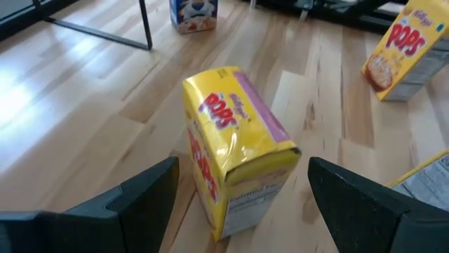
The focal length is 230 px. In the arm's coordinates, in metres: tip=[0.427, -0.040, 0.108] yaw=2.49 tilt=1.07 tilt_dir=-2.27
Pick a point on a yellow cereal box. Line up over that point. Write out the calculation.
Yellow cereal box: at (235, 152)
Spot straight below the gripper: (246, 168)
Gap right in the picture ≈ -0.007 m
Gap up in the picture ≈ 0.004 m
Picture right, in the arm's axes = (cos(yaw), sin(yaw)) = (cos(2.49), sin(2.49)) = (-0.795, 0.606)
Picture up, in the arm's axes = (-sin(yaw), cos(yaw)) = (-0.606, -0.795)
Move = gap right × picture right + gap up × picture up = -0.007 × (-0.795, 0.606) + 0.004 × (-0.606, -0.795) = (0.003, -0.007) m
New position = tip + move = (0.427, -0.040) + (0.003, -0.007) = (0.430, -0.047) m
Distance to move = √(0.003² + (-0.007)²) = 0.008 m
Already lined up (within 0.02 m)? 0.008 < 0.02, so yes
